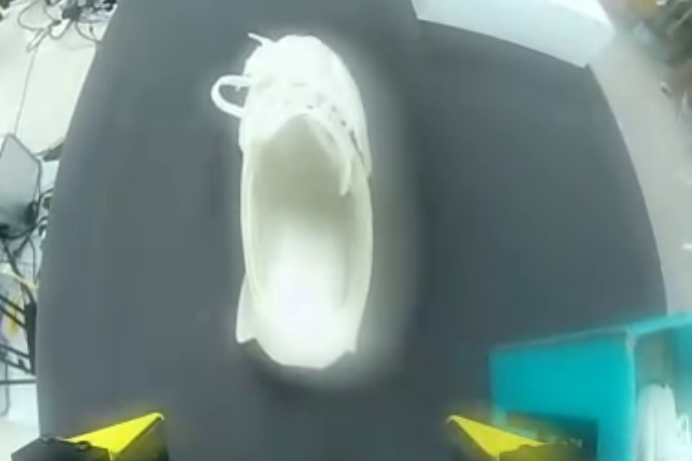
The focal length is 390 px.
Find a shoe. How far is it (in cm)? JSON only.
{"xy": [300, 120], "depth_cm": 20.2}
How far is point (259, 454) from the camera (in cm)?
27.6
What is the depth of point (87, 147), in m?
0.32
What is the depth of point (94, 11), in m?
1.24
